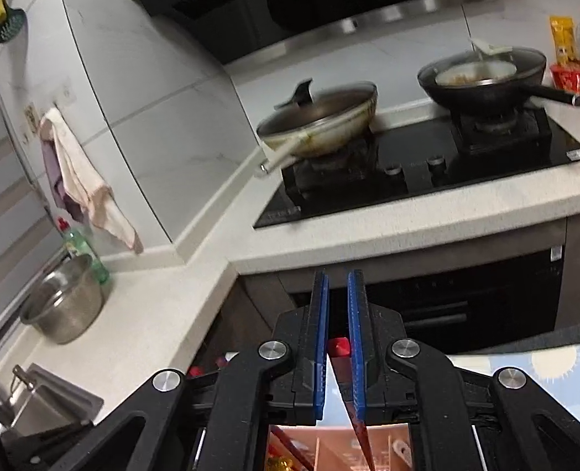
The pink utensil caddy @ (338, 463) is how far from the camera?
27.5 cm

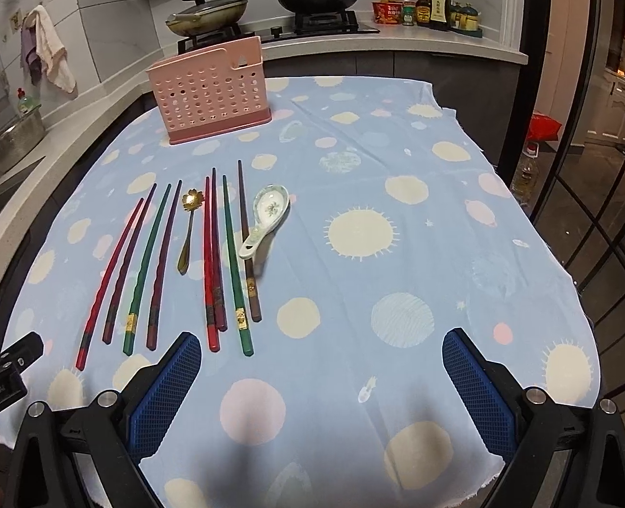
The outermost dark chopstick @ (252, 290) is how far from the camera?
24.3 cm

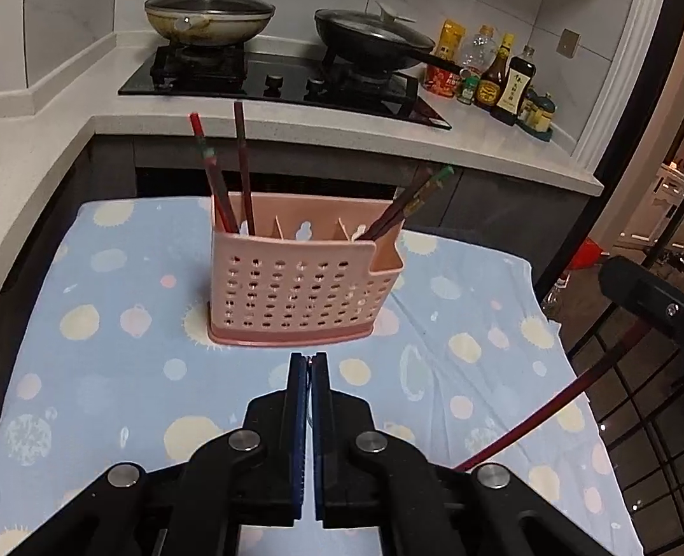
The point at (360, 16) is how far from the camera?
85.0 cm

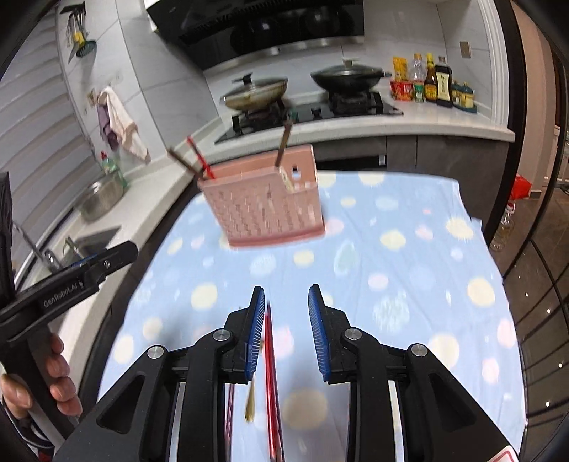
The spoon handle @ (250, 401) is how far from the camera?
21.1 cm

